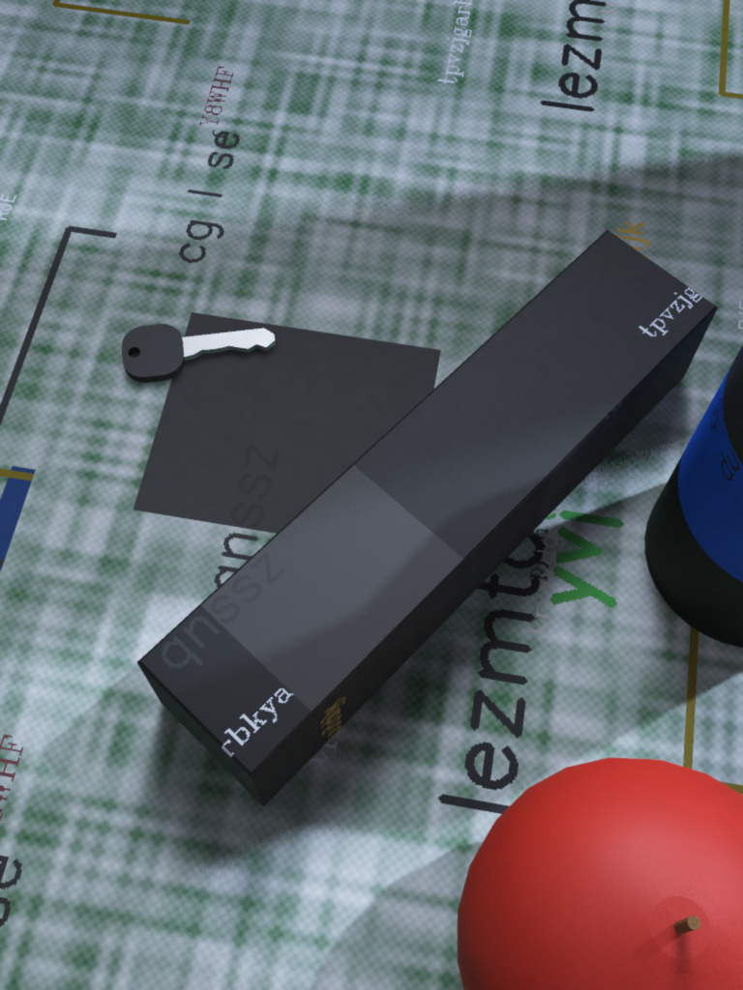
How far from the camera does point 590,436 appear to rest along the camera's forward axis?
12.17 inches

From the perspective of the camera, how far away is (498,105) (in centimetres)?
41.4

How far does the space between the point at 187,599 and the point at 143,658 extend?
1.98 inches

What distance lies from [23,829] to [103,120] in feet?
0.826

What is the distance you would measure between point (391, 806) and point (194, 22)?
1.000 feet

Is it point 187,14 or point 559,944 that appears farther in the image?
point 187,14

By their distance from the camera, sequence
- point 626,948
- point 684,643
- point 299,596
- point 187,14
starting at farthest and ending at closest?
point 187,14 → point 684,643 → point 299,596 → point 626,948

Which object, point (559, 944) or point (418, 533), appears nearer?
point (559, 944)

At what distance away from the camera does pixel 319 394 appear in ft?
1.178

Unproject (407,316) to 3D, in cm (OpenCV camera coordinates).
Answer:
(1.2, -5.9, 37.3)

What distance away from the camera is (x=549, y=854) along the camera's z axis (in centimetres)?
23.4

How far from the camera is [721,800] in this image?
24.1 cm

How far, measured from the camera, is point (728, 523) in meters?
0.275

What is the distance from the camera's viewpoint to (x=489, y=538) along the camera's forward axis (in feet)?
0.968

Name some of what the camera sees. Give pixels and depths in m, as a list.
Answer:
- key [176,349]: 0.362 m

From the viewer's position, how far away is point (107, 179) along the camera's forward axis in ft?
1.302

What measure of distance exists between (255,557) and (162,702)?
53 mm

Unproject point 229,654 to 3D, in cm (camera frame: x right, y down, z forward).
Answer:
(-3.5, 4.0, 28.0)
